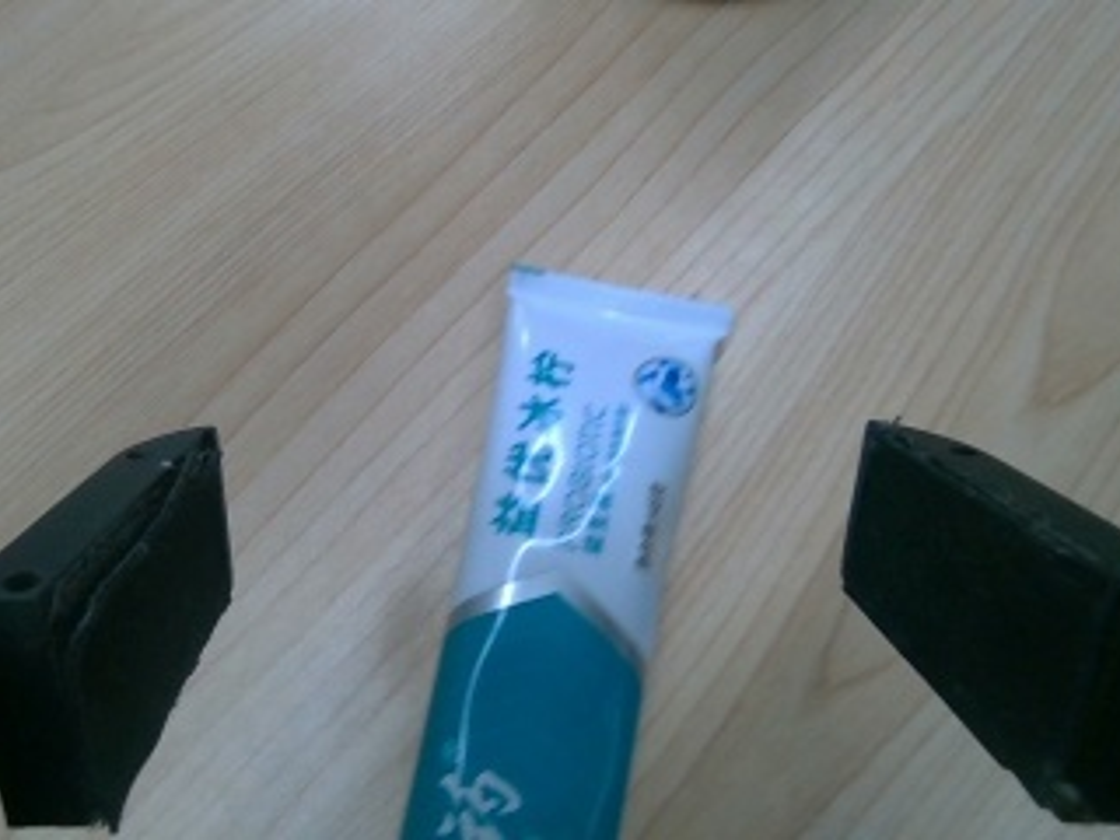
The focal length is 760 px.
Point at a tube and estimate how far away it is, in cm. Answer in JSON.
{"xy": [610, 348], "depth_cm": 14.9}
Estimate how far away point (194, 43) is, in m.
0.209
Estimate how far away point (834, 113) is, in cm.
17.4
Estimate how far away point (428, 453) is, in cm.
16.0
